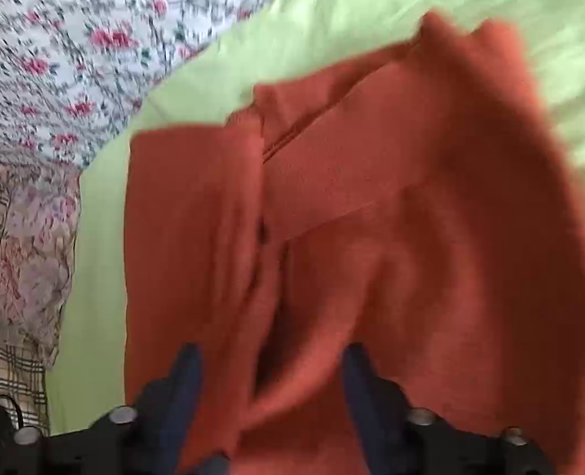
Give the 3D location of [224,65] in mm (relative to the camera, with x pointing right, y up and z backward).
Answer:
(-60, 159, -282)

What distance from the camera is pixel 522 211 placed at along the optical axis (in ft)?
0.335

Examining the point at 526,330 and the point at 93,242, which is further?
the point at 93,242

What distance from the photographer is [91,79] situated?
1.140 feet

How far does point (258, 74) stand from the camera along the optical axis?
0.259 metres

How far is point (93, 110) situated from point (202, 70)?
22.1 centimetres

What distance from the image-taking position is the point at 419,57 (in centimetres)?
13.4

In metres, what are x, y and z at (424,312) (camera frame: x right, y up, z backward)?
(0.051, -0.028, -0.122)

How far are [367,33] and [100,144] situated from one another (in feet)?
1.623

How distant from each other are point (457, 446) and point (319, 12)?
25.7 cm

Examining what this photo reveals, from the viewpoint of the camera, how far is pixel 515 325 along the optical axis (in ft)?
0.326

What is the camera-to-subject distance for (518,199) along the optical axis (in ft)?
0.339

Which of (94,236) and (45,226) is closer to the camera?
(94,236)

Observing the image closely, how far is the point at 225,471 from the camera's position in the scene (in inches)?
5.85

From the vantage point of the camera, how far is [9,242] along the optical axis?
0.585 meters

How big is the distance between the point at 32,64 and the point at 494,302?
495 mm

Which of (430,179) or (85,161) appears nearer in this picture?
(430,179)

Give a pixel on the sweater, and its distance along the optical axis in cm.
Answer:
(412,242), 13.6 cm
